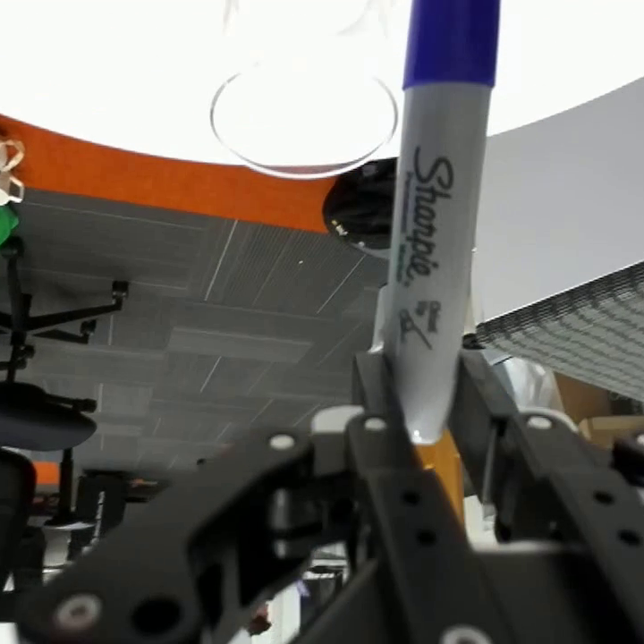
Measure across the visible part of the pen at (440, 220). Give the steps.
Physical span: about 1.9 cm
Edge pixels: (392, 216), (476, 223)
Span in pixels = sqrt((476 - 392)^2 + (223 - 216)^2) = 84 px
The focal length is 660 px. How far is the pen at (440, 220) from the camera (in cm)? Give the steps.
Depth = focal length * physical span / span in pixels = 660 * 1.9 / 84 = 14.9 cm
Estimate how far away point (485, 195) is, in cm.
129.4
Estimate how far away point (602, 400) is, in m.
2.173
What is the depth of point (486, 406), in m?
0.140
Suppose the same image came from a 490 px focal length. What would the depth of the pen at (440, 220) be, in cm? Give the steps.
Depth = focal length * physical span / span in pixels = 490 * 1.9 / 84 = 11.1 cm
